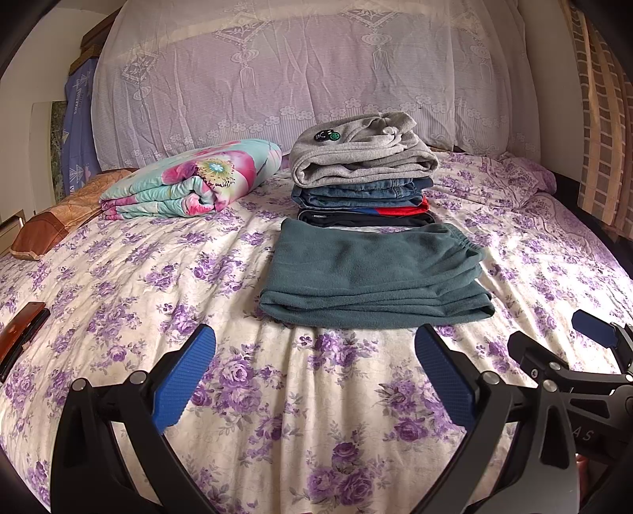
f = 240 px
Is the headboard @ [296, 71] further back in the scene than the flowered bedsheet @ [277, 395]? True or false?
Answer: True
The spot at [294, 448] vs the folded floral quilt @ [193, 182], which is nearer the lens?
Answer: The spot at [294, 448]
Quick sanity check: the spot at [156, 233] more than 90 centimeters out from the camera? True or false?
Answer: False
